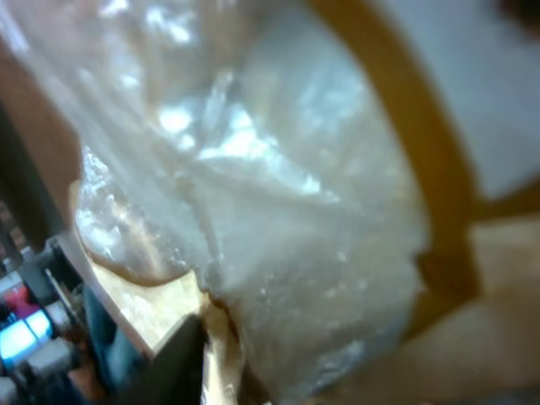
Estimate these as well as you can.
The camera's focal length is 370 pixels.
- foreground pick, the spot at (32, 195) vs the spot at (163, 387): the spot at (163, 387)
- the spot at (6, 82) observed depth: 26.8 cm
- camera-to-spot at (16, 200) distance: 41.0 cm
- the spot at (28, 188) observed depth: 42.0 cm
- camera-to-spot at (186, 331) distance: 8.2 cm
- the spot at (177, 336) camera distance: 7.9 cm
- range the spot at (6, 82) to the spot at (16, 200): 19.0 cm
